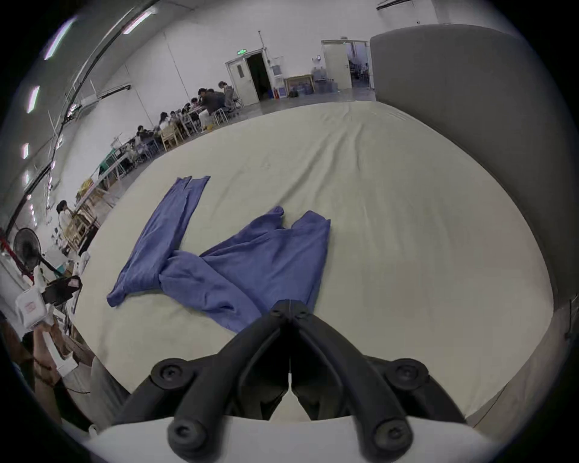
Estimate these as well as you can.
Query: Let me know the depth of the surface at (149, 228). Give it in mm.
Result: It's 423 millimetres away.
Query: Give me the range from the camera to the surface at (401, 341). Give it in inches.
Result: That's 6.0 inches.
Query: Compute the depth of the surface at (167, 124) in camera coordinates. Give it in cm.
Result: About 352.1 centimetres from the camera.
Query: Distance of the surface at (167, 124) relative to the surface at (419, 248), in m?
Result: Roughly 5.923 metres in a straight line.
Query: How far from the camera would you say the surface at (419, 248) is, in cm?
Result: About 22.0 centimetres from the camera.
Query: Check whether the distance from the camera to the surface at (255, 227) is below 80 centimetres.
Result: yes
